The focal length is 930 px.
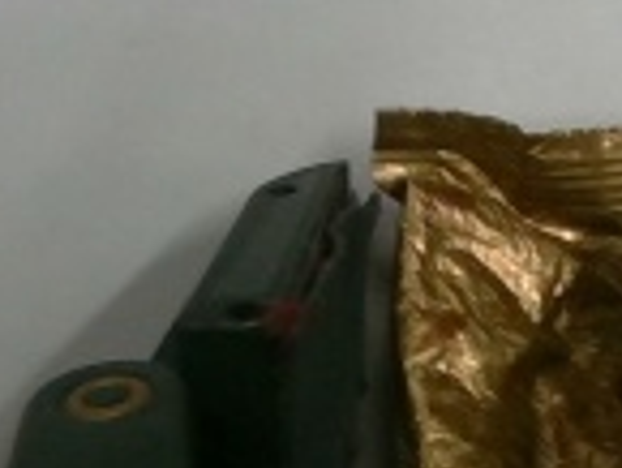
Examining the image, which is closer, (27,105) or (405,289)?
(405,289)

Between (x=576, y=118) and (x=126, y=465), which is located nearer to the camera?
(x=126, y=465)

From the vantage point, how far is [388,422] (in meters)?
0.096

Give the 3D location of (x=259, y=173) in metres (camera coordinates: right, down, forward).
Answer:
(-0.006, -0.007, 0.113)

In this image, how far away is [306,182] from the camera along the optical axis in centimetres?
9.3

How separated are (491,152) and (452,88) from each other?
0.032 m

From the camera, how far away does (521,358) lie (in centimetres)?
8.6

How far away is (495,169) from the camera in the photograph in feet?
0.289

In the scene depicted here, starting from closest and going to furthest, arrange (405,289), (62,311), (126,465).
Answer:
(126,465)
(405,289)
(62,311)

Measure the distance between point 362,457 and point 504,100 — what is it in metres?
0.049

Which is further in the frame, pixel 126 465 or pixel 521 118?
pixel 521 118

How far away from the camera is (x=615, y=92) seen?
119 mm

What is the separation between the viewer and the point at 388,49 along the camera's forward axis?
11.8 centimetres

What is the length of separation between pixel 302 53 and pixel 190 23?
0.046ft

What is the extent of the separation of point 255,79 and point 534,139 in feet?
0.134

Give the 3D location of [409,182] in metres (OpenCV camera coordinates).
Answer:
(0.010, -0.005, 0.088)

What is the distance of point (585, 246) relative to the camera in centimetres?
8.7

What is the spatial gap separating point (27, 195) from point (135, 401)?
4.9 centimetres

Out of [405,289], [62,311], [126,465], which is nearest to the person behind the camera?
[126,465]

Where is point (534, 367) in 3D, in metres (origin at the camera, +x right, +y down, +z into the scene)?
(0.021, 0.012, 0.085)

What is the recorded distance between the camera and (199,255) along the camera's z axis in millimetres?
110

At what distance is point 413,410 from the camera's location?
0.084 meters
